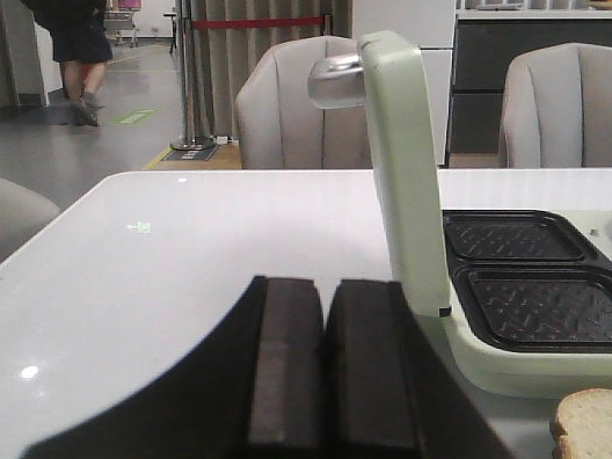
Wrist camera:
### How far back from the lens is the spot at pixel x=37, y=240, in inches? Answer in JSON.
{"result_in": 27.0}

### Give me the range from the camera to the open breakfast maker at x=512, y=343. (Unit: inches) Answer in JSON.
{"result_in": 14.6}

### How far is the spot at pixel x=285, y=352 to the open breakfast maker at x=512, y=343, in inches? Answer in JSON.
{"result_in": 12.4}

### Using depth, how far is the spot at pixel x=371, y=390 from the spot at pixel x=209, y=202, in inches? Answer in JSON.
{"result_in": 28.7}

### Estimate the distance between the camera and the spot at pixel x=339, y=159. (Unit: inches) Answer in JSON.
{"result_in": 64.3}

